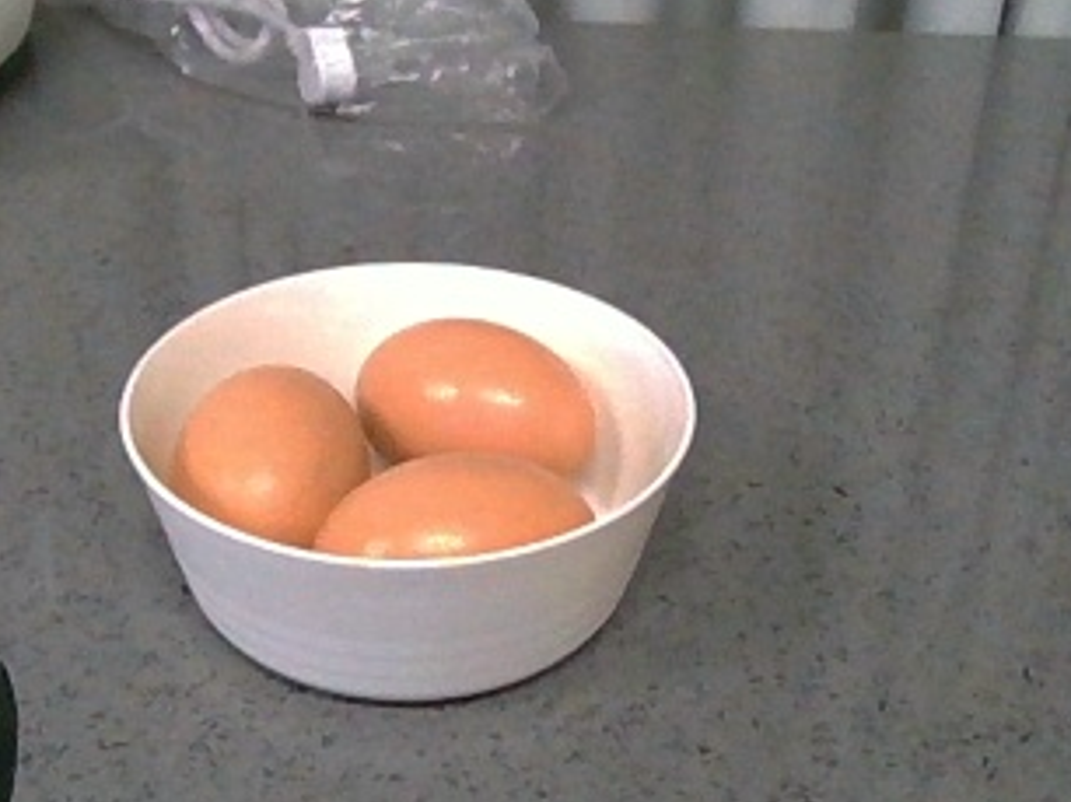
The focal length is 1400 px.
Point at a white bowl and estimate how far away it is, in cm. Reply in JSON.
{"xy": [337, 621], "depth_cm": 25.6}
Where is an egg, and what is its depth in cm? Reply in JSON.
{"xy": [274, 453], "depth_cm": 28.3}
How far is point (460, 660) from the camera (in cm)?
26.5
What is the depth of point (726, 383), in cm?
39.1
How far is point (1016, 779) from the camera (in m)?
0.262
